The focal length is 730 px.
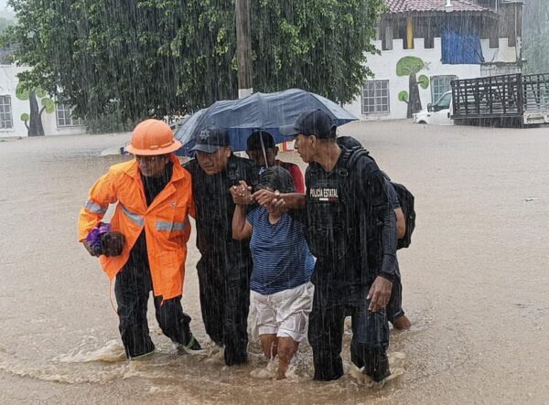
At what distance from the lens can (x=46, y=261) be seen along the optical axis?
8.69 meters

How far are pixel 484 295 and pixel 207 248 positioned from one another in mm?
2660

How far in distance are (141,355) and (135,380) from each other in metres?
0.26

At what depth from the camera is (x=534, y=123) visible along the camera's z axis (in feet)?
86.5

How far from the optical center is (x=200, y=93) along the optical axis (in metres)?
19.2

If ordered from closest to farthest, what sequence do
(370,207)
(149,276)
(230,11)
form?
(370,207) → (149,276) → (230,11)

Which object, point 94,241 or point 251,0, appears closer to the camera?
point 94,241

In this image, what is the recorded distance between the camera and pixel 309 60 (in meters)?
19.1

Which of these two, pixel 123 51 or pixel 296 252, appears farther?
pixel 123 51

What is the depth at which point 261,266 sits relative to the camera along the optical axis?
14.9ft

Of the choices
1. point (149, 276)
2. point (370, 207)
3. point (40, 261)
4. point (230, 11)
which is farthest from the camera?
point (230, 11)

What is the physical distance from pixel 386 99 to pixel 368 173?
3675 cm

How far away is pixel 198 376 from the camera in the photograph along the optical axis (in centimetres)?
486

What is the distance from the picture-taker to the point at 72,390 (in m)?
4.79

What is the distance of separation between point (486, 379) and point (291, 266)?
4.52 ft

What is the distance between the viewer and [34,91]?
40.9m

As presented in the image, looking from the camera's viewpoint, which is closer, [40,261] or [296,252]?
[296,252]

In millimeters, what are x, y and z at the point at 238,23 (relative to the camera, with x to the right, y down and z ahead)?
(-603, -2991, 12258)

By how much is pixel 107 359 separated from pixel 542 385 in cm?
290

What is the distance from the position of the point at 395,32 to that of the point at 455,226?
32115 mm

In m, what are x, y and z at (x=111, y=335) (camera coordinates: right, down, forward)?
(-1.30, 1.05, 5.84)

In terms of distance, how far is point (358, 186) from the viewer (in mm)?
4090

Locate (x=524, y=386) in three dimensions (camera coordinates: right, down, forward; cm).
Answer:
(149, 110, 438)
